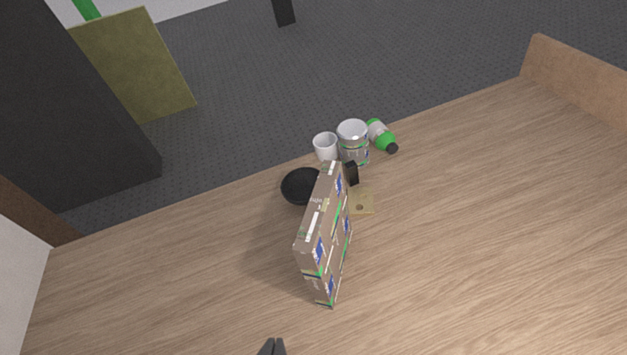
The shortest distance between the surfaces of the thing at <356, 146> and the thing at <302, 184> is 68 millimeters.
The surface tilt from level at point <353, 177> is 90°.
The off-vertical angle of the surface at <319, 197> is 90°.
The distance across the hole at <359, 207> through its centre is 18 millimeters.
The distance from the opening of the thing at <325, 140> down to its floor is 51 millimeters.
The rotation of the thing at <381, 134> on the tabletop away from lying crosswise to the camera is 67°.
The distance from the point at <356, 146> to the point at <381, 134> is 99 millimeters.
